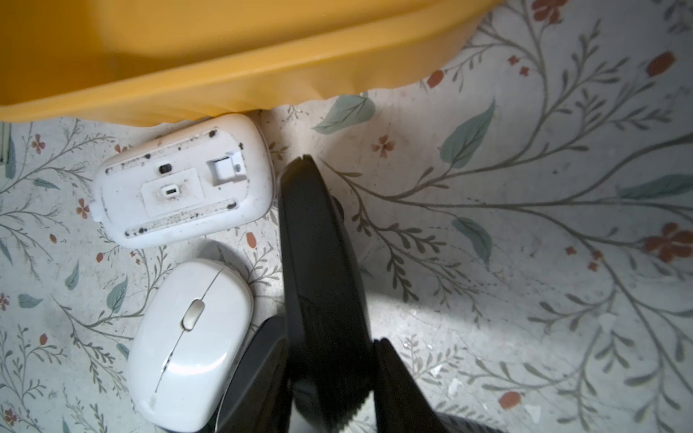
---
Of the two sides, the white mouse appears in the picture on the left.
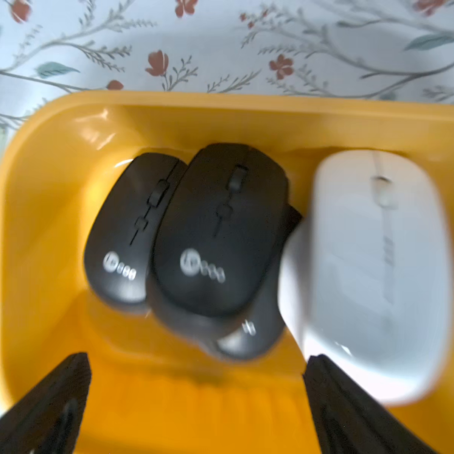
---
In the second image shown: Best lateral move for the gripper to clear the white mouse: left.
